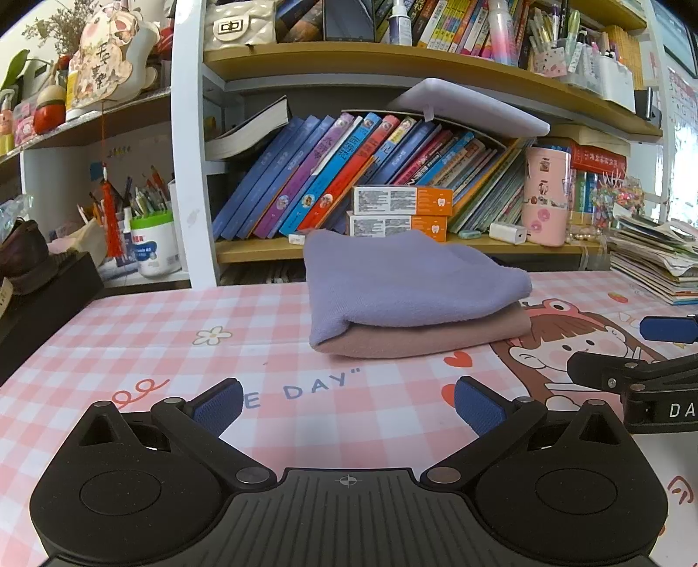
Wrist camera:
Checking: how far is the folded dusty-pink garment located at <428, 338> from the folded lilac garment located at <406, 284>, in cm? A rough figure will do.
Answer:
5 cm.
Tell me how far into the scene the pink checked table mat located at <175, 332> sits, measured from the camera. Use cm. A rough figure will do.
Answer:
31 cm.
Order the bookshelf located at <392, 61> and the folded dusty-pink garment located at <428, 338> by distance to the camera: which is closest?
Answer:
The folded dusty-pink garment.
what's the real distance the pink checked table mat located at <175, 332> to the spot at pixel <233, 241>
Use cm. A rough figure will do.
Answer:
22 cm.
